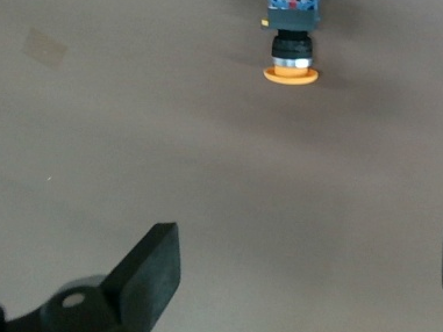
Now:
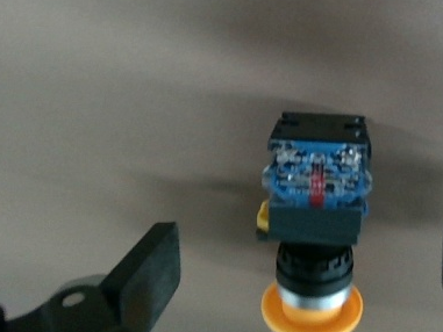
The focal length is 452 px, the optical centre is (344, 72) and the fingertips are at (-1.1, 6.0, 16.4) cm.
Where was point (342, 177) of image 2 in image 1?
out of view
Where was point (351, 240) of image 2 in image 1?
[309, 27]
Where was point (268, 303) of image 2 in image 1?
[268, 71]
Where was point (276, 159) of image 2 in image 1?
out of view
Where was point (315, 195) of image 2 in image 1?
[291, 2]
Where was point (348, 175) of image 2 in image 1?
out of view
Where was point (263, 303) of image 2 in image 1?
[264, 70]
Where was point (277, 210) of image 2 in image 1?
[272, 11]
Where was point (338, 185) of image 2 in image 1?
out of view
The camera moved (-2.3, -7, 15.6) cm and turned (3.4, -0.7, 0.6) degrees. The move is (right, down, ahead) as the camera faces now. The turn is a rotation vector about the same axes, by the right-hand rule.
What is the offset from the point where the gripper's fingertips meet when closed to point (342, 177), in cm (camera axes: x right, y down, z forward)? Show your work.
Same point in image 1: out of view, so can't triangulate
Estimated depth ≈ 15.1 cm
Right of the camera = (x - centre x) * depth / focal length = (342 - 344) * 15.1 / 452 = -0.1 cm
Down from the camera = (y - centre y) * depth / focal length = (177 - 72) * 15.1 / 452 = 3.5 cm
Offset = (right, down, depth) - fingertips = (-0.1, 3.5, 15.1) - (-1.1, 6.0, 16.4) = (1.0, -2.5, -1.3) cm
Is that point where the fingertips would close? no
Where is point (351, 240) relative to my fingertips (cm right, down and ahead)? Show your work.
Same point in image 1: (309, 27)
Lens distortion: small
With the camera's turn undone = (309, 27) rotated by (-3.4, 0.7, -0.6) degrees = (314, 54)
Shift in y = 54 - 240 = -186 px
Pixels from centre = 54 - 72 = -18 px
Depth = (focal length * move down - pixels from centre * move ahead) / shift = (452 * (-7) - (-18) * 15.6) / (-186) = (-3164 - (-280.8)) / (-186) = -2883.2 / (-186) = 15.5 cm
Right of the camera = (x - centre x) * depth / focal length = (351 - 344) * 15.5 / 452 = 0.2 cm
Down from the camera = (y - centre y) * depth / focal length = (240 - 72) * 15.5 / 452 = 5.8 cm
Offset = (right, down, depth) - fingertips = (0.2, 5.8, 15.5) - (-1.1, 6.0, 16.4) = (1.3, -0.2, -0.9) cm
Is that point where the fingertips would close? yes
